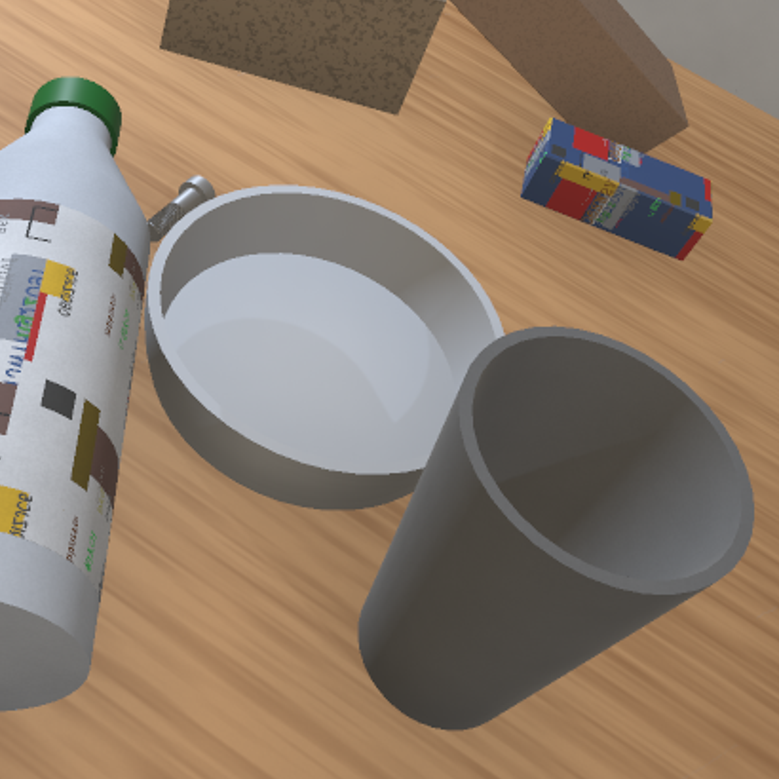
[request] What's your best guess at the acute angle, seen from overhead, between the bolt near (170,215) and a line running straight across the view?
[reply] 62°.
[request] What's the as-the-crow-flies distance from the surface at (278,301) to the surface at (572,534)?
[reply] 0.133 metres.
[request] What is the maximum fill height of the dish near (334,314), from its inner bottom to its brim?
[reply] 0.025 metres.
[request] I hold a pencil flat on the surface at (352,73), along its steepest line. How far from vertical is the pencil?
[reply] 0°.
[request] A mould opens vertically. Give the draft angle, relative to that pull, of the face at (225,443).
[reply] 7°.
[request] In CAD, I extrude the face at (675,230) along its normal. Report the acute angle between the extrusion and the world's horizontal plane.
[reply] 0°.
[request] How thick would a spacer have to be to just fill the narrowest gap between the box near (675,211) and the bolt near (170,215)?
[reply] 0.137 metres.
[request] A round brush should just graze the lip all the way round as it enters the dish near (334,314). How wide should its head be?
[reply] 0.110 metres.
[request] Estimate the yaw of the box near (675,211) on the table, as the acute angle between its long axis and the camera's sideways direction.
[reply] 11°.
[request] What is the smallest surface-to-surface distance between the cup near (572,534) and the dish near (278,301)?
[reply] 0.014 metres.
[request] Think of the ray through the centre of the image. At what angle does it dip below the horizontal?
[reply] 47°.
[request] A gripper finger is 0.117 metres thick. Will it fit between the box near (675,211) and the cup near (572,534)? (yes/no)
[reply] Yes.
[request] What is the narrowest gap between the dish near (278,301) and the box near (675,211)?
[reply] 0.087 metres.
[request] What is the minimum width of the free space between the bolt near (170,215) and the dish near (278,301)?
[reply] 0.013 metres.
